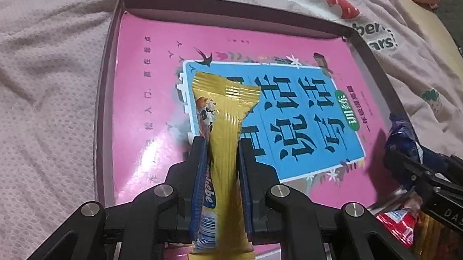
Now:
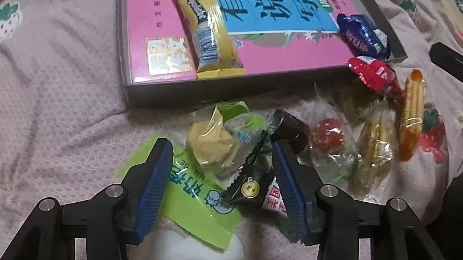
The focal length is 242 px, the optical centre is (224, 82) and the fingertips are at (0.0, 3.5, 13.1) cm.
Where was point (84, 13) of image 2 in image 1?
[57, 148]
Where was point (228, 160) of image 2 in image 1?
out of view
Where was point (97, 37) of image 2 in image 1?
[74, 190]
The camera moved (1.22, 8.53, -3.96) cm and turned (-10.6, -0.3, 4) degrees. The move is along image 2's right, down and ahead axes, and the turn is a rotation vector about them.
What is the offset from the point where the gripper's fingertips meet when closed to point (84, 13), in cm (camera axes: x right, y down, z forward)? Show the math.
Same point in image 1: (57, 148)
Lens distortion: too large to triangulate
Estimated depth ≈ 17.5 cm
Right of the camera ≈ -11.9 cm
Down from the camera ≈ -5.9 cm
Offset = (right, down, depth) - fingertips = (-11.9, -5.9, 17.5) - (0.0, 3.5, 13.1) = (-11.9, -9.4, 4.4) cm
Between the fingers? no
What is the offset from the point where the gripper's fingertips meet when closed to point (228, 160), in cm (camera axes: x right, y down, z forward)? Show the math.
Same point in image 1: out of view, so can't triangulate
Estimated depth ≈ 14.2 cm
Right of the camera = (x - centre x) × depth / focal length = (228 - 224) × 14.2 / 242 = 0.2 cm
Down from the camera = (y - centre y) × depth / focal length = (160 - 82) × 14.2 / 242 = 4.6 cm
Offset = (right, down, depth) - fingertips = (0.2, 4.6, 14.2) - (0.0, 3.5, 13.1) = (0.2, 1.1, 1.1) cm
Between the fingers? maybe
